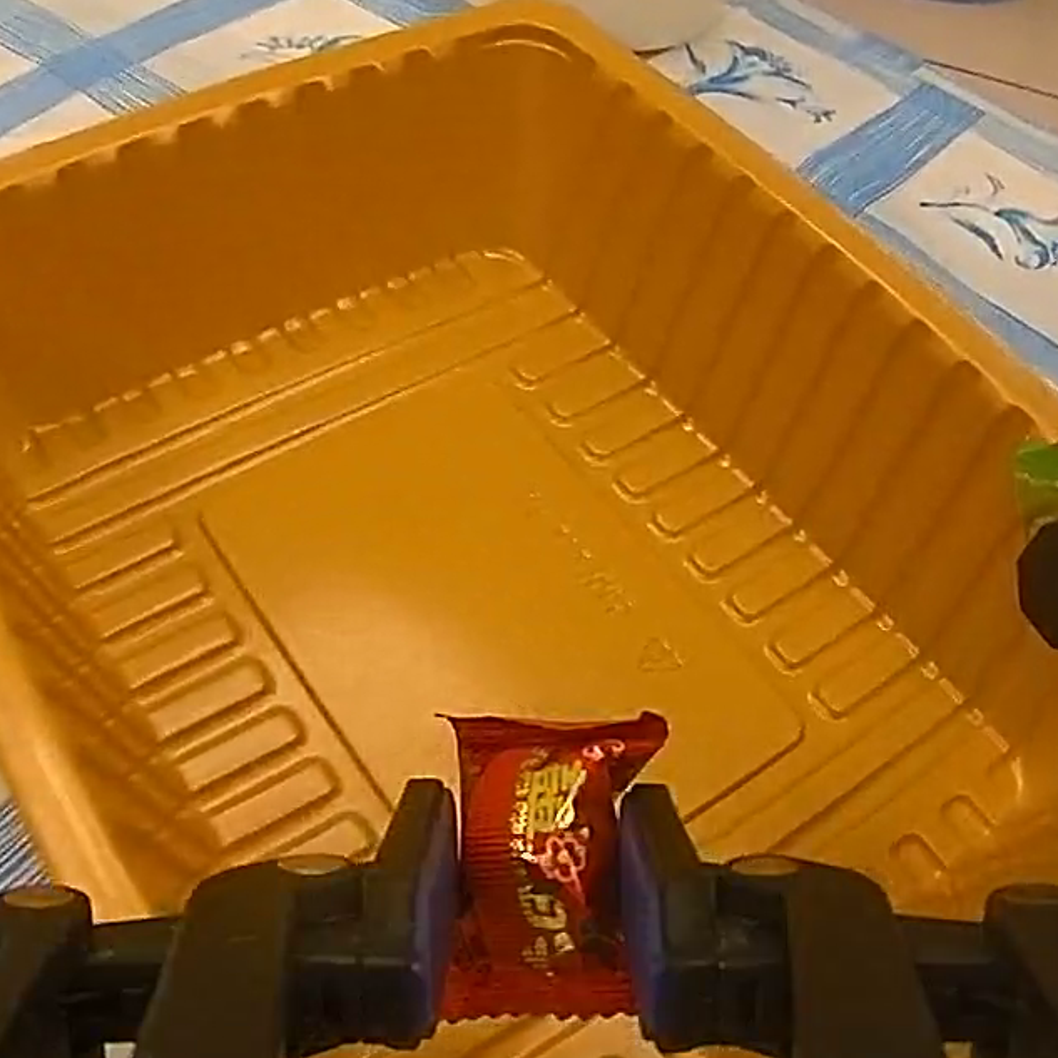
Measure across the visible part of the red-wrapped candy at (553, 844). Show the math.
Real size ≈ 3.6 cm
Endpoints: (548, 1015), (558, 723)
Apparent size = √((558 - 548)² + (1015 - 723)²) = 292 px
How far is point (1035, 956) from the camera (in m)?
0.083
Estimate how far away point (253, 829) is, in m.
0.244
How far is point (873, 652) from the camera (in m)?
0.284
